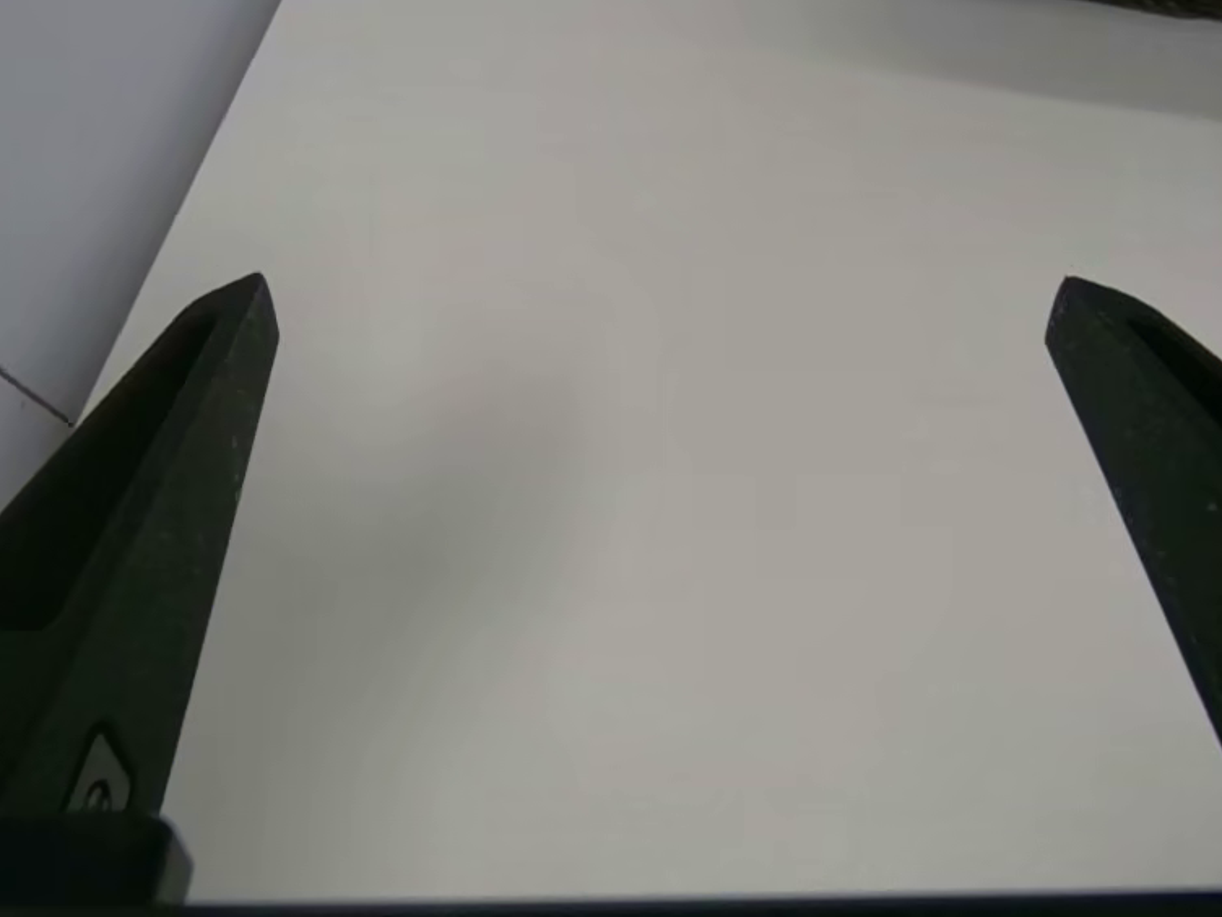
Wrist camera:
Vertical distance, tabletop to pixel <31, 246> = 4 centimetres.
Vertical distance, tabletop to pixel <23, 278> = 4 centimetres.
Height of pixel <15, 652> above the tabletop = 24 centimetres.
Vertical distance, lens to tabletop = 31 centimetres.
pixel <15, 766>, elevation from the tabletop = 24 centimetres.
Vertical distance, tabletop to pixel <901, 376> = 0 centimetres.
